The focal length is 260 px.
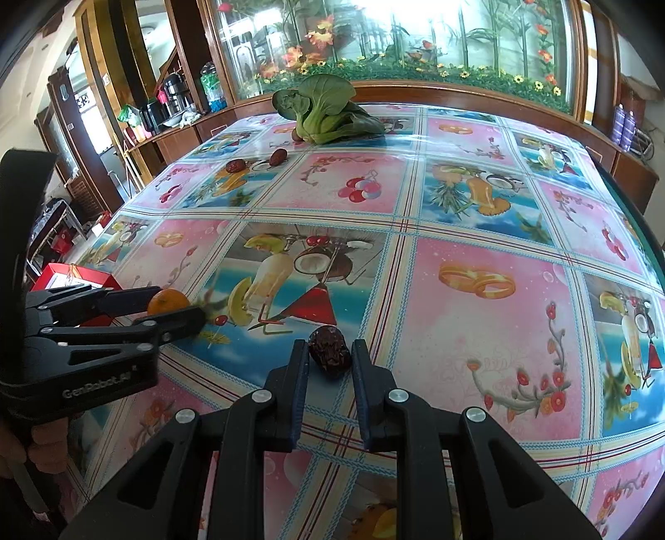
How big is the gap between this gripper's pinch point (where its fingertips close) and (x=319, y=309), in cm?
2.8

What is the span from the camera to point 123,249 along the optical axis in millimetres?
246

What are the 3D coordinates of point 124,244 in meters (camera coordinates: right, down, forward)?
(-0.267, -0.047, 0.252)

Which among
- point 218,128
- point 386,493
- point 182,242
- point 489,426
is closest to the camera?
point 489,426

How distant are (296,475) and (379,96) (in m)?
1.198

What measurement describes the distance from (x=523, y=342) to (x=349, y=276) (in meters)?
0.114

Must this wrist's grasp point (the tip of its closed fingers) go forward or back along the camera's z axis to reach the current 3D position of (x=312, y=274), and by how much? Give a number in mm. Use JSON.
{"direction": "forward", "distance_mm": 38}

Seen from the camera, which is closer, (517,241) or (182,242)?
(517,241)

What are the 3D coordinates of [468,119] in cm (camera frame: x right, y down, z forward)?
(22.8, -26.7, 31.3)

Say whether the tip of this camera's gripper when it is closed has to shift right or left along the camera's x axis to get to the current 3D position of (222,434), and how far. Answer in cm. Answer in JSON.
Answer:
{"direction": "left", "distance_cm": 3.3}

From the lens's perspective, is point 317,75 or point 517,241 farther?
point 317,75

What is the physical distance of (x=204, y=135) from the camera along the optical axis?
1.141m

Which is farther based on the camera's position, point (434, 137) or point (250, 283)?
point (434, 137)

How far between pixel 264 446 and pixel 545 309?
0.168 metres

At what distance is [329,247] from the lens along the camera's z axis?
0.590 feet

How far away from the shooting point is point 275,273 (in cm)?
17.2

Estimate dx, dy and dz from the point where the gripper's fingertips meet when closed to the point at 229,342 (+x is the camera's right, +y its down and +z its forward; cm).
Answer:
(-6.2, 0.1, 1.4)

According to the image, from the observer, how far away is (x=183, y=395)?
0.122m

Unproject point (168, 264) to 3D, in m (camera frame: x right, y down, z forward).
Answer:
(-0.150, -0.016, 0.205)

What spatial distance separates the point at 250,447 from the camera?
0.054m

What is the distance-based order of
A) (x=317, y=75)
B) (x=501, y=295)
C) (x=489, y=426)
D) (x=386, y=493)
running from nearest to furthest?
(x=489, y=426) < (x=386, y=493) < (x=501, y=295) < (x=317, y=75)

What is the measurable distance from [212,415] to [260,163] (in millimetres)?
318

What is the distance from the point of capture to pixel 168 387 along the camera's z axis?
126 millimetres

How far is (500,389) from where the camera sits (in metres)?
0.099

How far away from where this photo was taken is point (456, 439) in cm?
6.1

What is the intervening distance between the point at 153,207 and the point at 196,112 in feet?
4.028

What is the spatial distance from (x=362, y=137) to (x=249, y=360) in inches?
12.64
